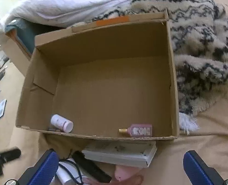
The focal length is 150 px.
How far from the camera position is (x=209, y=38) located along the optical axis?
258mm

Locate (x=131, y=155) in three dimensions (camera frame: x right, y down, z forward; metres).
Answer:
(0.025, 0.089, 0.201)

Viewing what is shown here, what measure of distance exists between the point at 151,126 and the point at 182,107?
67 millimetres

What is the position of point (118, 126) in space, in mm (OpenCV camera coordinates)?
(7, 65, 284)

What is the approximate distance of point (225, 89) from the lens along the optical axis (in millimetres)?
256

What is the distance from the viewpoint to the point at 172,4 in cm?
40.0

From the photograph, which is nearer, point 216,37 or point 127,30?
point 127,30

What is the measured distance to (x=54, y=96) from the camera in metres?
0.37

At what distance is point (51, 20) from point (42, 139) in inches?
19.50

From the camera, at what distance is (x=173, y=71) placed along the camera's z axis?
0.618 feet

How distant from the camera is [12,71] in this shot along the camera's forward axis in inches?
73.08

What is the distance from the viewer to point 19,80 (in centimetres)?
157.6

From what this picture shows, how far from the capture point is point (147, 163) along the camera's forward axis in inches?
7.29

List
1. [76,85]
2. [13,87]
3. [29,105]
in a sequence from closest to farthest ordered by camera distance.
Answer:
[29,105] → [76,85] → [13,87]

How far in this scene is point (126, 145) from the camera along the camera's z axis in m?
0.23

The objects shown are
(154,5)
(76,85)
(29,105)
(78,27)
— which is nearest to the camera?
(29,105)

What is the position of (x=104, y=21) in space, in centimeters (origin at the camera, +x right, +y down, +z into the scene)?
(-3.0, -21.7, 42.4)

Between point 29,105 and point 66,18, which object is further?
point 66,18

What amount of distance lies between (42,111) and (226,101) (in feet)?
1.33

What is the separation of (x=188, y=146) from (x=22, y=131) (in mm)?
405

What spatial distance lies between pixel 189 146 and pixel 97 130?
18.0 cm

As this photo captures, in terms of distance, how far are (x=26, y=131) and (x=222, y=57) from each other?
49.4 centimetres

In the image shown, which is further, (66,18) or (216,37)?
(66,18)
